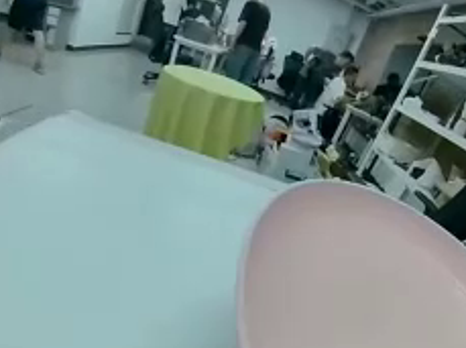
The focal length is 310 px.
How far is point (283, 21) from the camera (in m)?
5.353
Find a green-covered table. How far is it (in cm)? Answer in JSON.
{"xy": [204, 108], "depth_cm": 147.4}
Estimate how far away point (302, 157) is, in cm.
222.9
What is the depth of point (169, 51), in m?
4.020
